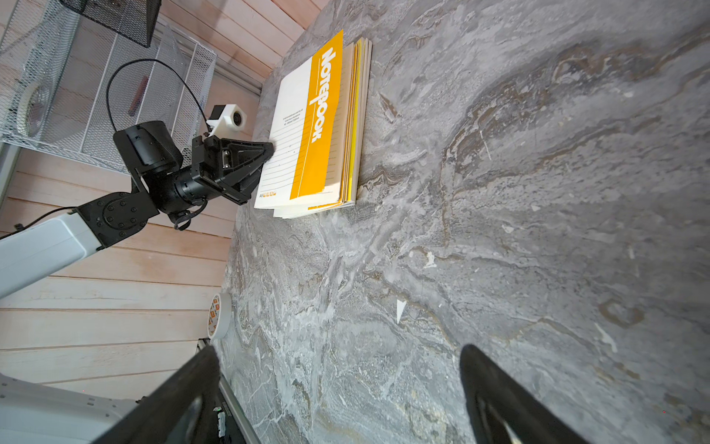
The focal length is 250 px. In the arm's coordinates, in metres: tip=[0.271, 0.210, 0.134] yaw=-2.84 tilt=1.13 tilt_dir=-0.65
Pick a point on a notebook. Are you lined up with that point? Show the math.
Notebook: at (309, 174)
Spot straight below the gripper: (484, 345)
Gap right in the image ≈ -0.161 m
Gap up in the image ≈ 0.177 m
Image right, in the arm's axes = (cos(yaw), sin(yaw)) = (cos(-2.84), sin(-2.84)) = (-0.955, -0.297)
Image up, in the arm's axes = (-sin(yaw), cos(yaw)) = (0.297, -0.955)
Move = gap right · image right + gap up · image up = -0.161 · (-0.955, -0.297) + 0.177 · (0.297, -0.955) = (0.206, -0.121) m
Goal = tip + move = (0.271, 0.210) + (0.206, -0.121) = (0.477, 0.089) m
Length of the move = √(0.206² + (-0.121)²) = 0.239 m
Lined up (within 0.02 m)? 0.239 ≥ 0.02, so no
